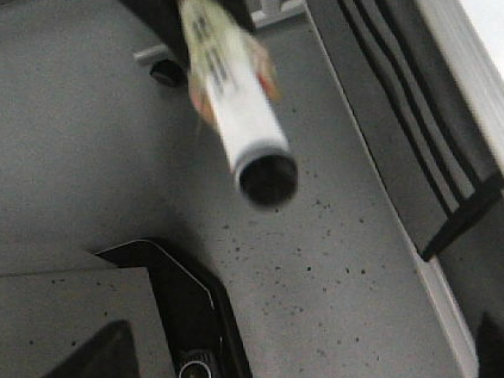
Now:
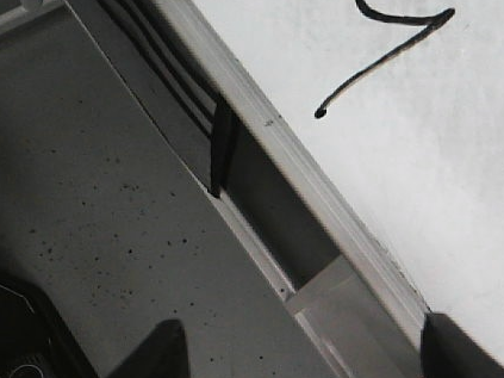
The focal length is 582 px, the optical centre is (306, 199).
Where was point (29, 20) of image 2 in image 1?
[265, 25]
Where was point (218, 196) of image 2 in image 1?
[428, 260]
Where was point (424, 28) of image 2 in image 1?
out of view
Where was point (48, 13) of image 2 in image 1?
[285, 19]
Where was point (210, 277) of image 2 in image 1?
[381, 316]
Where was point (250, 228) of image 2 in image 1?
[457, 305]
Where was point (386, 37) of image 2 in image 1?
out of view
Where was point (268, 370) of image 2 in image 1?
out of view
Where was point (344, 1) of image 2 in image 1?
out of view
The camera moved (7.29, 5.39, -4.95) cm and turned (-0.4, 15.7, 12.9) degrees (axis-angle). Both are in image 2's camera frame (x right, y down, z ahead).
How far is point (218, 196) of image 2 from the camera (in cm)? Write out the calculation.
Same point in image 1: (428, 260)
Lens distortion: small
Without the rotation = (428, 260) rotated by (0.4, -15.7, -12.9) degrees = (278, 244)
Disparity in x = 278 - 218 = 60 px
Pixels from centre = 278 - 306 = -28 px
Depth = (focal length × move right - pixels from centre × move ahead) / disparity = (582 × 7.29 - (-28) × (-4.95)) / 60 = (4242.78 - 138.6) / 60 = 4104.18 / 60 = 68.4 cm
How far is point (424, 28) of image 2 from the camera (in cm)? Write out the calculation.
Same point in image 1: out of view, so can't triangulate
Depth ≈ 26.9 cm
